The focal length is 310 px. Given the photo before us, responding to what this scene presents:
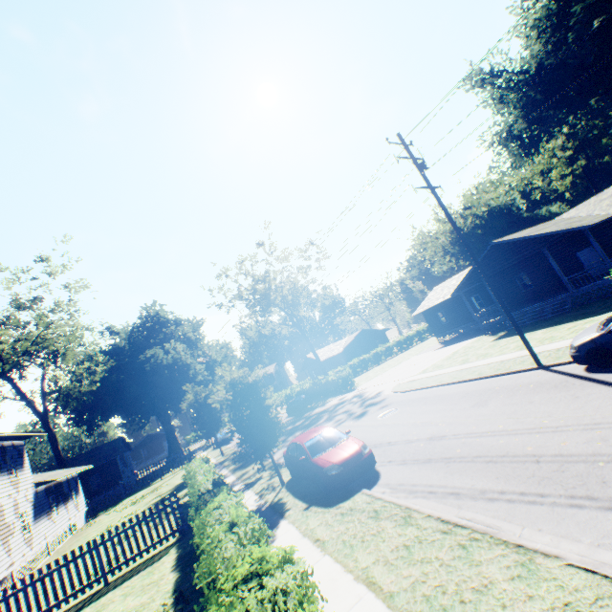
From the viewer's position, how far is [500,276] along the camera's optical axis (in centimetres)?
2938

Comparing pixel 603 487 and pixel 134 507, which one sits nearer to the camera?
pixel 603 487

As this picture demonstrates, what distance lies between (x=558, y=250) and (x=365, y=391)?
772 inches

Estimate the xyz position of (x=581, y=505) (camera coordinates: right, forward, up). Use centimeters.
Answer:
(449, 498, -324)

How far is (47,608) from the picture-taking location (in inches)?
413

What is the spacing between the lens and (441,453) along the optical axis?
354 inches

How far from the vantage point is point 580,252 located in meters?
23.8

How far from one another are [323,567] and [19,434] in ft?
74.9

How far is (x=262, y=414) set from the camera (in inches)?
491

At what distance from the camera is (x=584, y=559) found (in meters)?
3.99

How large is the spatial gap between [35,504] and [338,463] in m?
24.2

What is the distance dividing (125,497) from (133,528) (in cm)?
2679

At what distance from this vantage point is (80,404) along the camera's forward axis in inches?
1590

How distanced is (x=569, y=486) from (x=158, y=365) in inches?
2085

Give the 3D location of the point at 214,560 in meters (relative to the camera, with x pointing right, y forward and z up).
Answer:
(-1.47, 4.91, -4.09)

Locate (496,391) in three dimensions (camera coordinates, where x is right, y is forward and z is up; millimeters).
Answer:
(7452, 11953, -3343)

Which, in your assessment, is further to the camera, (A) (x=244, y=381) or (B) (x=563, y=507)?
(A) (x=244, y=381)

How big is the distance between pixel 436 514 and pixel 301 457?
209 inches

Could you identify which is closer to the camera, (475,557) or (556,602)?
(556,602)

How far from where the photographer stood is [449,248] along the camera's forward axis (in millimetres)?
61500

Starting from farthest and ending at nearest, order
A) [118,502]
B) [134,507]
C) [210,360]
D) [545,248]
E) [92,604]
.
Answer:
1. [210,360]
2. [118,502]
3. [134,507]
4. [545,248]
5. [92,604]

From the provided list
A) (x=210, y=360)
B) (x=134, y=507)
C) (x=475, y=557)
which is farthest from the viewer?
(x=210, y=360)

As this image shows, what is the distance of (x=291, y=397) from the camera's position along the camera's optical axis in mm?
49562
